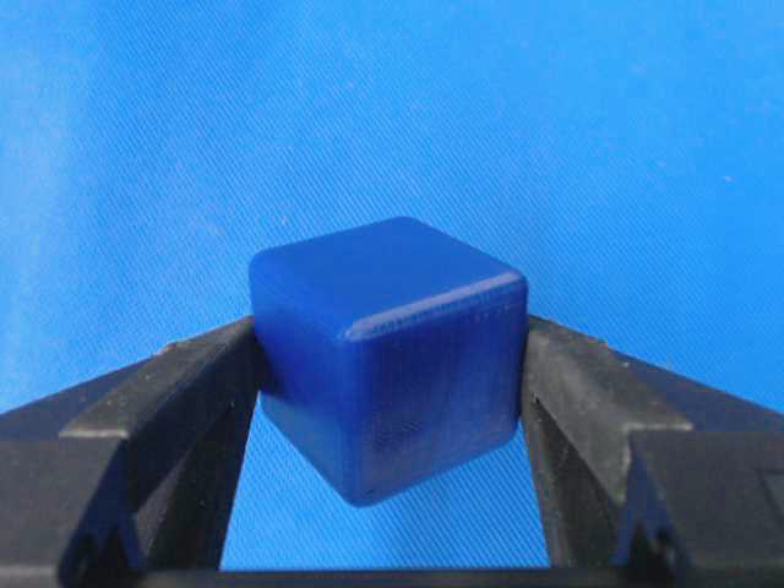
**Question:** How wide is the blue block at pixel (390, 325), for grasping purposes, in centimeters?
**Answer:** 5.0 centimeters, roughly.

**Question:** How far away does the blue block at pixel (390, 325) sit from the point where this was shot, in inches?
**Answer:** 4.7 inches or so.

